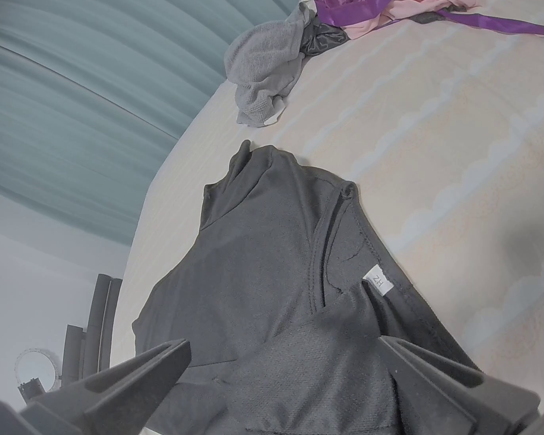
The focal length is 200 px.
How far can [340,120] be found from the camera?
219 millimetres

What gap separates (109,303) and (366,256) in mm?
2558

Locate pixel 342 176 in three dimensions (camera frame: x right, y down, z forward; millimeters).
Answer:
(65, -39, 185)

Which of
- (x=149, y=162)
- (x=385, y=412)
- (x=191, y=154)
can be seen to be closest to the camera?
(x=385, y=412)

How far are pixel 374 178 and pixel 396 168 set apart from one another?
0.02 meters

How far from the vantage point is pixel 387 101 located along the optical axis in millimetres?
181

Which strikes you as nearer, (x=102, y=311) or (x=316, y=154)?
(x=316, y=154)

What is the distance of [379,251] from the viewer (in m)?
0.13

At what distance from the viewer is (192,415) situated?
0.18 meters

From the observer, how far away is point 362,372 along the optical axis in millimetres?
96

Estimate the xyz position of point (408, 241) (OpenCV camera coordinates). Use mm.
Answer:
(92, 14, 121)

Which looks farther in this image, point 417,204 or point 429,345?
point 417,204

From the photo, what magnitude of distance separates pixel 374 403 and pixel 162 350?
119mm

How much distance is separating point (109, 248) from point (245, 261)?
2757 mm

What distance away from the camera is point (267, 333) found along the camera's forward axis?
163mm

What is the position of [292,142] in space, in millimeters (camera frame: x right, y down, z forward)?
(27, -100, 266)

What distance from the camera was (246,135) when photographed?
0.39 m

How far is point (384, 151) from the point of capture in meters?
0.16

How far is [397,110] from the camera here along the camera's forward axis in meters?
0.17

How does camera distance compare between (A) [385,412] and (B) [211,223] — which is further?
(B) [211,223]

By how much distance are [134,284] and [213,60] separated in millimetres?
1396

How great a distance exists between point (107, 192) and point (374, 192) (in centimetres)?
233.0

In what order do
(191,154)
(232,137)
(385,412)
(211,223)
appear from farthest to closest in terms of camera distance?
(191,154) > (232,137) > (211,223) > (385,412)
